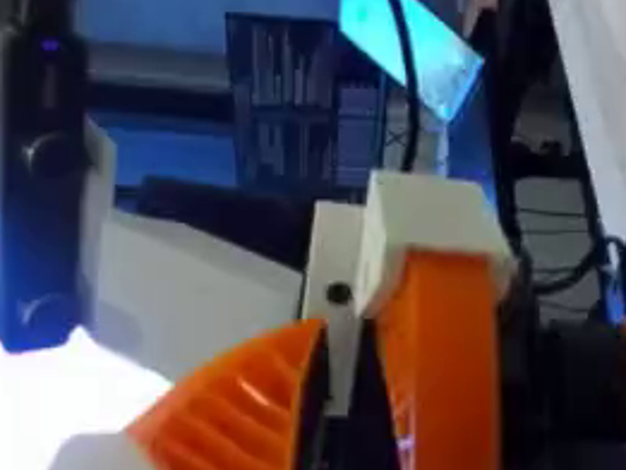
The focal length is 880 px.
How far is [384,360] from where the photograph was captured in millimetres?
228

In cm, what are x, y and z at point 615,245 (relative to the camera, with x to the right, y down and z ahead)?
(18.9, 0.6, 53.1)

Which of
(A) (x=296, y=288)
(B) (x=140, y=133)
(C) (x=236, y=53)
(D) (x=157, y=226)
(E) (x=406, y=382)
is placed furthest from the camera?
(B) (x=140, y=133)

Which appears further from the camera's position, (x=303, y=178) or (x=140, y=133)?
(x=140, y=133)

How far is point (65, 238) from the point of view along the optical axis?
343mm

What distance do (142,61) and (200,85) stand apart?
0.764 ft

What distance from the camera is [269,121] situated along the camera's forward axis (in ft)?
7.130

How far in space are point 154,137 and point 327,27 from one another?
178.6cm

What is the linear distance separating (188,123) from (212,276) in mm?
3388

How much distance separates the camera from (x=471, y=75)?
3.631 ft

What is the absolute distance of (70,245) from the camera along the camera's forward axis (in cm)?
34.5

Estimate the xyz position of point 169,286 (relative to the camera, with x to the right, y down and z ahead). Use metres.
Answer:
(-0.050, 0.019, 0.325)

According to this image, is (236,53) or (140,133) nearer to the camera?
(236,53)

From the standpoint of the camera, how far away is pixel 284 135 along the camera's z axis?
7.180ft

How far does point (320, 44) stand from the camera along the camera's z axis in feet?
6.690

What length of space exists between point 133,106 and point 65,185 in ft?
11.153

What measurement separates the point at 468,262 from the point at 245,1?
3361mm

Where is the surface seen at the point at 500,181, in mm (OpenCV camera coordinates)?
(225, -66, 1042)

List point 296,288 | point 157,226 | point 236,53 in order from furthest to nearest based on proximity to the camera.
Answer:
point 236,53 → point 157,226 → point 296,288

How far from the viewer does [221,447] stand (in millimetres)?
138

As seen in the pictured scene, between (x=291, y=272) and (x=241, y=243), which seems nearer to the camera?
(x=291, y=272)

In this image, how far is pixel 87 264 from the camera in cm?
34.5

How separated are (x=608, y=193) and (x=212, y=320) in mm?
370
